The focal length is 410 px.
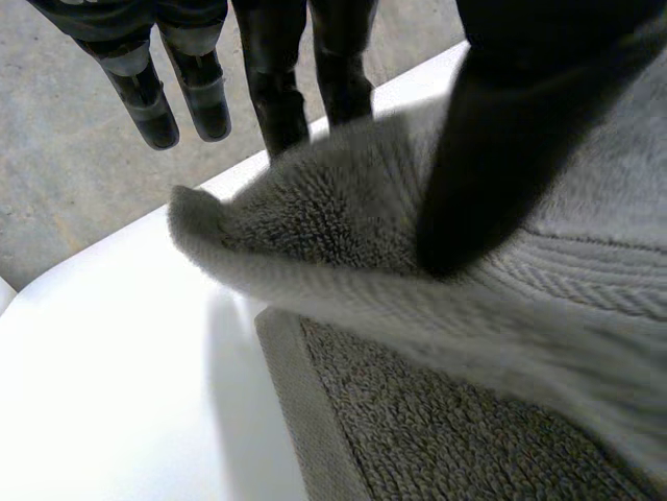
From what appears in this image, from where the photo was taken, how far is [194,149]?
1.757ft

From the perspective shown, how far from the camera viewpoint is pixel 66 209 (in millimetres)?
505

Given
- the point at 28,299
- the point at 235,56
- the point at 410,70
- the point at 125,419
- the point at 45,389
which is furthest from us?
the point at 410,70

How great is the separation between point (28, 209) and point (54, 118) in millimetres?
115

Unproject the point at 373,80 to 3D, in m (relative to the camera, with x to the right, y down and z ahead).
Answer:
(0.057, -0.250, 0.590)

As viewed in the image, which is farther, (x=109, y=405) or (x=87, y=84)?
(x=87, y=84)

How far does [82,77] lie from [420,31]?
0.448 meters

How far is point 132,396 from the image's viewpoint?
221 millimetres

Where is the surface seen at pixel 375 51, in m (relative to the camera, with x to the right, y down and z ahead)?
(0.058, -0.286, 0.577)

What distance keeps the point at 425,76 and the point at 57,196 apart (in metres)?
0.491

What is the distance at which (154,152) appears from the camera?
0.520m

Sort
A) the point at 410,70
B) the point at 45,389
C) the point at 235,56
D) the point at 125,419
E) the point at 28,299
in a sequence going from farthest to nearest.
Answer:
1. the point at 410,70
2. the point at 235,56
3. the point at 28,299
4. the point at 45,389
5. the point at 125,419

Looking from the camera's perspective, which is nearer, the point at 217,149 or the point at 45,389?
the point at 45,389

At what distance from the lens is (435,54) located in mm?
608

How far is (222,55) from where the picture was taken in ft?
1.670

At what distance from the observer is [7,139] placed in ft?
1.511

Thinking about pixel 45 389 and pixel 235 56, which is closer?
pixel 45 389

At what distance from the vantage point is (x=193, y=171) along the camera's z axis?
54.4 cm

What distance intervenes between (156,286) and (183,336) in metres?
0.088

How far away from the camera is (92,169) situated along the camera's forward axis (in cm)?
50.1

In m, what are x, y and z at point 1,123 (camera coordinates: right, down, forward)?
(-0.372, -0.146, 0.454)

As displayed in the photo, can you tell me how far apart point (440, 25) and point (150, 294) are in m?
0.551

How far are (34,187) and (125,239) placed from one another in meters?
0.131
